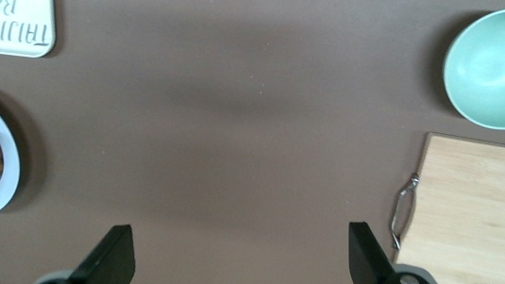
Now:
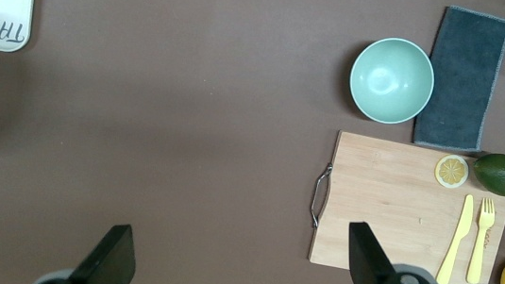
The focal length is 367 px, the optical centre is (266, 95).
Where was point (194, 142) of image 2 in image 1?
[245, 149]
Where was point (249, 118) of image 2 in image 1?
[309, 120]
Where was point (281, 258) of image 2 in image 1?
hidden
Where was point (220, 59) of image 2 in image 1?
[268, 50]
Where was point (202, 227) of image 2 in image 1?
[260, 243]
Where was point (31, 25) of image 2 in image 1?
[55, 24]
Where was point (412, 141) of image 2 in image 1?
out of view
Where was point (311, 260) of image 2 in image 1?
out of view
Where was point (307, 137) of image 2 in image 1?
[384, 142]
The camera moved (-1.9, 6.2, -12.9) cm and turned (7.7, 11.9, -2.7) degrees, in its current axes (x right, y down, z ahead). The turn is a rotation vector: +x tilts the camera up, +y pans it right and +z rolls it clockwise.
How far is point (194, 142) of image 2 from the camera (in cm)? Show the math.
Same point in image 1: (245, 149)
Lens distortion: small
With the camera's turn undone = (245, 149) rotated by (-7.7, -11.9, 2.7) degrees = (161, 201)
Disparity in y = 201 - 142 = 59 px
Pixels from centre = 201 - 95 = 106 px
Depth = (focal length * move down - pixels from centre * move ahead) / disparity = (367 * 6.2 - 106 * (-12.9)) / 59 = (2275.4 - (-1367.4)) / 59 = 3642.8 / 59 = 61.7 cm
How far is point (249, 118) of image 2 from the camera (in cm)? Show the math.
Same point in image 1: (309, 120)
Lens distortion: small
With the camera's turn undone = (309, 120) rotated by (-7.7, -11.9, 2.7) degrees = (230, 171)
Disparity in y = 171 - 118 = 53 px
Pixels from centre = 171 - 95 = 76 px
Depth = (focal length * move down - pixels from centre * move ahead) / disparity = (367 * 6.2 - 76 * (-12.9)) / 53 = (2275.4 - (-980.4)) / 53 = 3255.8 / 53 = 61.4 cm
